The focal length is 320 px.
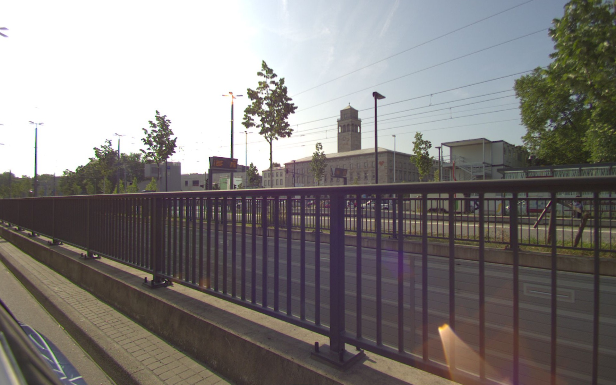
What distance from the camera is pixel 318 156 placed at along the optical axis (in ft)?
100

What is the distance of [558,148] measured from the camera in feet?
132

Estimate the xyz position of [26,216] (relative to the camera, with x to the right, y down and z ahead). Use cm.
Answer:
(-794, 68, 917)

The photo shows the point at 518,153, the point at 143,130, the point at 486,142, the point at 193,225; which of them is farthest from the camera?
the point at 518,153

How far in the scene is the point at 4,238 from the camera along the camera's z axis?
34.8 feet

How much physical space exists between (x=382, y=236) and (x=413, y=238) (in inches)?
34.1

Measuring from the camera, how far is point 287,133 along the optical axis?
13.2m

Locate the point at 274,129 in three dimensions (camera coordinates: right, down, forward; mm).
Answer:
(-1097, -2319, 12318)

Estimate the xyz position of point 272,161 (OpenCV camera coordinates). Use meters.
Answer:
(-1.23, -1.13, 12.67)

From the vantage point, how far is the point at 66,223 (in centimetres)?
604

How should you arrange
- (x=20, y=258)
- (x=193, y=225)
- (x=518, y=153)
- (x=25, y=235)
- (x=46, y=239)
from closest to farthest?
(x=20, y=258), (x=46, y=239), (x=25, y=235), (x=193, y=225), (x=518, y=153)

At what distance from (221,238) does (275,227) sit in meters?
2.21

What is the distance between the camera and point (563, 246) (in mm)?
5756

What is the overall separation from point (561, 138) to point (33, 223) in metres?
52.1

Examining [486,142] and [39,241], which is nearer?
[39,241]

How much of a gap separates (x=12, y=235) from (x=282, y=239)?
310 inches

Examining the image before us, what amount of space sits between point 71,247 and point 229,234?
5973 mm

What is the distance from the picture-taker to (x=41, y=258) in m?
6.71

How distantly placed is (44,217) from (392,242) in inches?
324

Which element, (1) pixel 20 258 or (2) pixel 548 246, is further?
(1) pixel 20 258

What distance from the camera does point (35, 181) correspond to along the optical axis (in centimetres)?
5464

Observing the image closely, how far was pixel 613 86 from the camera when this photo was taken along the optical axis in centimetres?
630

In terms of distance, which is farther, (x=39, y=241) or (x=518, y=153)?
(x=518, y=153)
